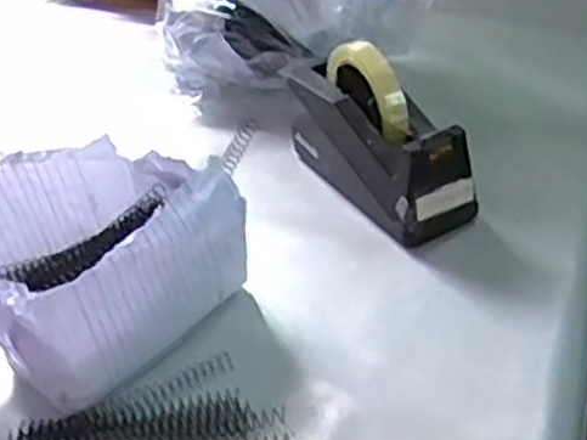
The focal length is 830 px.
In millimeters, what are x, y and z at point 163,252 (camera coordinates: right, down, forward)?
(-88, 22, 573)

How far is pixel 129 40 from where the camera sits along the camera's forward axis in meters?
1.14

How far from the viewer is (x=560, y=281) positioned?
65.1 centimetres

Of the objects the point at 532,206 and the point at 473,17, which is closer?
the point at 532,206

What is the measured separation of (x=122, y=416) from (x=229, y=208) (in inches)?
6.44

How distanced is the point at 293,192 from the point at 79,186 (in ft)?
0.66

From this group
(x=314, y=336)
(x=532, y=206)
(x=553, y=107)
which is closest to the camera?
(x=314, y=336)

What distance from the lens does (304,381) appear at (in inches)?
23.29

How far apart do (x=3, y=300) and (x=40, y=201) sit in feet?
0.50

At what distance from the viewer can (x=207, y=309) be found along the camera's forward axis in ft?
2.06

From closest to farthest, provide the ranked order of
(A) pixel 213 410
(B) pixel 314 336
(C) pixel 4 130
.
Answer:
(A) pixel 213 410, (B) pixel 314 336, (C) pixel 4 130

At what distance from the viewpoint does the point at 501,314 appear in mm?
619

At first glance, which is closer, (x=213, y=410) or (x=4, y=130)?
(x=213, y=410)

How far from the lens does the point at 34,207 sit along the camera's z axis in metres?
0.67

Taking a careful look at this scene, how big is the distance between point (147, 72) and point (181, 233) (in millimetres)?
536

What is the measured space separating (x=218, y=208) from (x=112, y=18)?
0.67 metres

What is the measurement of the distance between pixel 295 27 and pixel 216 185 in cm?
31.5

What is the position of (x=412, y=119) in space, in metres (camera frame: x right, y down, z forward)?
(0.103, -0.086, 0.715)

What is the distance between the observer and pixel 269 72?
2.999 ft

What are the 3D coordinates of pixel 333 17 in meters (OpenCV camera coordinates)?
(0.039, -0.195, 0.806)

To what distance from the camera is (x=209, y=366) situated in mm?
601

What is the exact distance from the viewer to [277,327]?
0.64m
